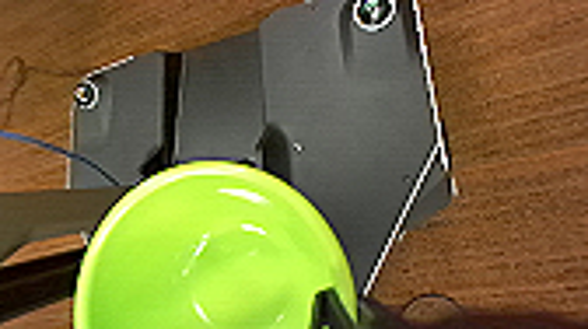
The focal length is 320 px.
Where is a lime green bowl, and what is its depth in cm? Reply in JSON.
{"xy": [211, 253], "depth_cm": 16.9}
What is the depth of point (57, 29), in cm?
92.1
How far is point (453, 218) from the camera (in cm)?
45.1
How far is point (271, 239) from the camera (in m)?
0.170
